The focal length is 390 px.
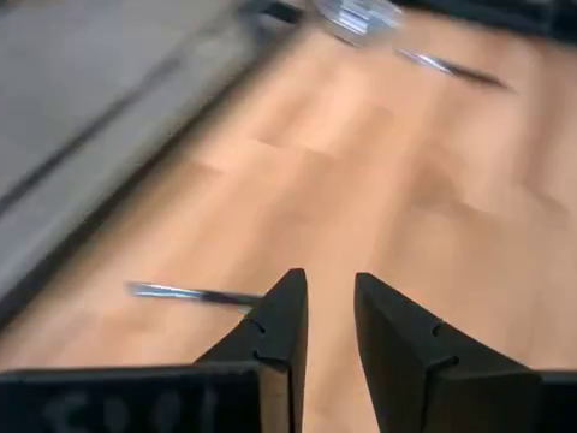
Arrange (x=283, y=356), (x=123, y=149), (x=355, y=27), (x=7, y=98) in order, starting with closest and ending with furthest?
(x=283, y=356) → (x=355, y=27) → (x=123, y=149) → (x=7, y=98)

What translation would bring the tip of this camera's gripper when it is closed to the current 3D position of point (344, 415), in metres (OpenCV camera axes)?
(0.023, 0.110, 0.142)

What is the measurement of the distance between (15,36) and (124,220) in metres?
2.306

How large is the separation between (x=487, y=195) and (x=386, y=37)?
269 mm

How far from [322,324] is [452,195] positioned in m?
0.173

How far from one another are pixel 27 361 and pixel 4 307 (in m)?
0.047

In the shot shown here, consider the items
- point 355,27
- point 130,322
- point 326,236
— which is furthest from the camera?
point 355,27

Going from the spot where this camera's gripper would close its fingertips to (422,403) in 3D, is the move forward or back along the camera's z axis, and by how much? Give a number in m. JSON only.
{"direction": "back", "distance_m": 0.048}

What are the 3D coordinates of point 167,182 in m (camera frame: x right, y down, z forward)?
(-0.115, -0.033, 0.374)

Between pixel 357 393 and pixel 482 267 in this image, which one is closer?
pixel 357 393

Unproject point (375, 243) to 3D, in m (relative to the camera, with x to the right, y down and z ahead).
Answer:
(0.073, 0.023, 0.326)

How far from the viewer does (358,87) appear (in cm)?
45.0

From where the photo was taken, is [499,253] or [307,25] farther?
[307,25]

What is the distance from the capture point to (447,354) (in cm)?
6.2

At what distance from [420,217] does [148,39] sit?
206.1cm

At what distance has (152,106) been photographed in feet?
5.590

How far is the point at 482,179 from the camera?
362 mm

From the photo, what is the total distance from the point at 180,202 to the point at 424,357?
1.058ft

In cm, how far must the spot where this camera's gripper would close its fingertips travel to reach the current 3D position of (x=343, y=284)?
20.1

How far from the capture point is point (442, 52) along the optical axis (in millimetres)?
483

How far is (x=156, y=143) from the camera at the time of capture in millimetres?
387

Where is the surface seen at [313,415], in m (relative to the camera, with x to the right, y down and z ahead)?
(0.016, 0.130, 0.251)

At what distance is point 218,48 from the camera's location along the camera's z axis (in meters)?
1.938

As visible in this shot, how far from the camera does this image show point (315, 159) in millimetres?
386

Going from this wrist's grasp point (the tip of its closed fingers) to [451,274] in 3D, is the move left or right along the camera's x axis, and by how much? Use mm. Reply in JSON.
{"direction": "right", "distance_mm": 117}

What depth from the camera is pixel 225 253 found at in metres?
0.325

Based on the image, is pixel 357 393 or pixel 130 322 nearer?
pixel 357 393
